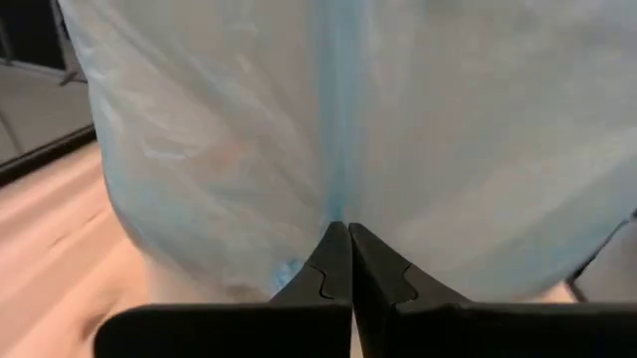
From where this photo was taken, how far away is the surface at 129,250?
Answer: 0.352 meters.
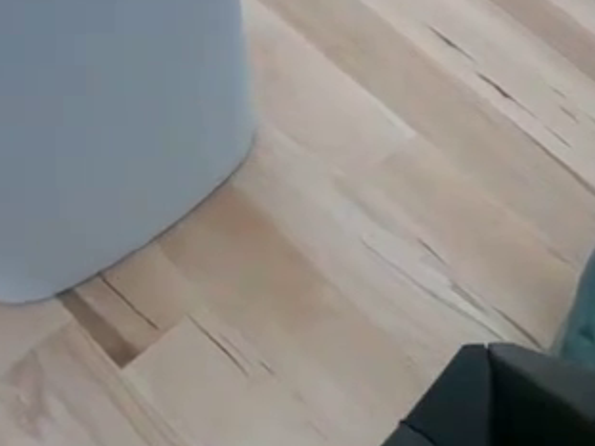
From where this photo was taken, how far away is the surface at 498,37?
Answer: 0.348 meters.
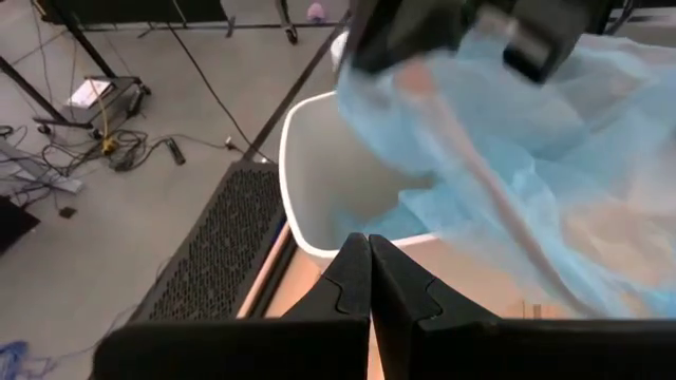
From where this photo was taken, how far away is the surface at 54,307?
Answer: 1.559 meters.
